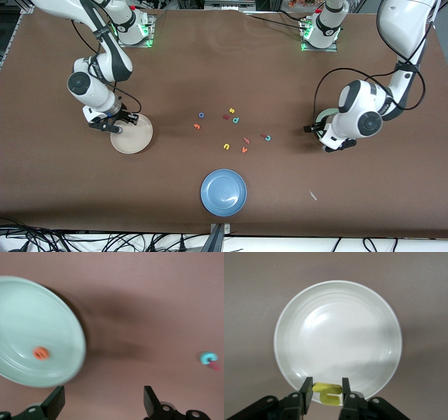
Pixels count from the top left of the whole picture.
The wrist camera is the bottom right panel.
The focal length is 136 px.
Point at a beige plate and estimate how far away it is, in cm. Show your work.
Location: (337, 332)
Edges: (275, 329), (401, 345)
Apparent size = sqrt((401 - 275)**2 + (345 - 329)**2) = 127 px
True size ~ 19.6 cm
Distance = focal length * true size / apparent size = 136 * 19.6 / 127 = 21.0 cm
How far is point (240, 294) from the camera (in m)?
0.231
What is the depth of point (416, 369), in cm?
23.1
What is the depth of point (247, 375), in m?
0.251
